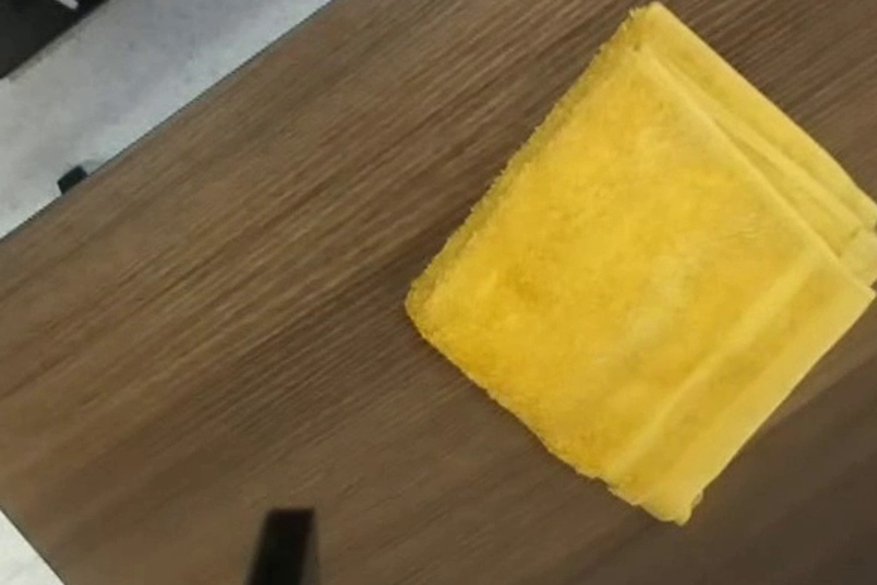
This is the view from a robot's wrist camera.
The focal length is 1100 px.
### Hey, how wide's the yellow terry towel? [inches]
6.5 inches.

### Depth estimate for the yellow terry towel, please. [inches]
19.7 inches.

